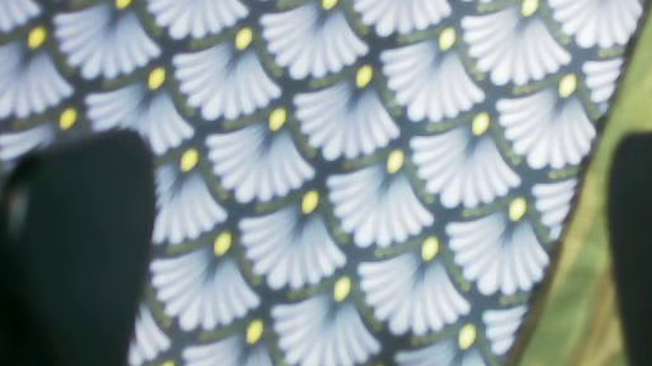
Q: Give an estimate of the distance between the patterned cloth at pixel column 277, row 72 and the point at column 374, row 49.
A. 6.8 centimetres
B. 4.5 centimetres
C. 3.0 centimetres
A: C
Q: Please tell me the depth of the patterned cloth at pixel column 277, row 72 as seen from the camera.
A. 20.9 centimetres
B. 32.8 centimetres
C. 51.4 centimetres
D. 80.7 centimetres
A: A
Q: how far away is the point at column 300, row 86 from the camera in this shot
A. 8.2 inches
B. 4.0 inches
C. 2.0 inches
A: A
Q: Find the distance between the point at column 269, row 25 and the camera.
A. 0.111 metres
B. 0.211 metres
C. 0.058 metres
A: B
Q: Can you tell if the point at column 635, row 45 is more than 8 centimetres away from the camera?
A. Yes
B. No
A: A
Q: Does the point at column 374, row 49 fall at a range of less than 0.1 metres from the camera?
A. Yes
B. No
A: B
